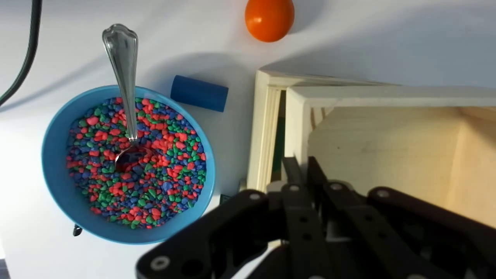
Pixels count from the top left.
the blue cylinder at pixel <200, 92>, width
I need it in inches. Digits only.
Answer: 1.1
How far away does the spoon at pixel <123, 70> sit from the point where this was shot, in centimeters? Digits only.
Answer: 22.8
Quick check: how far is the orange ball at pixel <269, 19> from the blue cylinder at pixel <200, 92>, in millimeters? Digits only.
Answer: 104
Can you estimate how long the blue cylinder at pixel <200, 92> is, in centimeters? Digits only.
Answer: 6.0
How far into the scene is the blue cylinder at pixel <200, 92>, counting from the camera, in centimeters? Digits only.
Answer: 31.2
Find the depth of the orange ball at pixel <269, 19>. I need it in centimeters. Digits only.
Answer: 28.1
